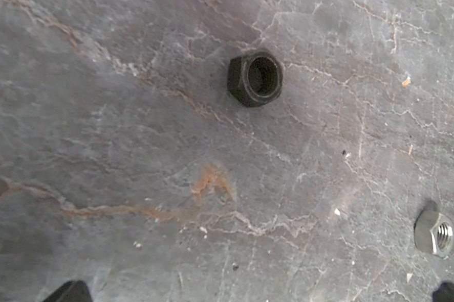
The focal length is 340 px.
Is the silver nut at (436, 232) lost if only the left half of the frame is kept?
Yes

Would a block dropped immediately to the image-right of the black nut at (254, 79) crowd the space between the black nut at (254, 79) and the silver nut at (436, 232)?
Yes

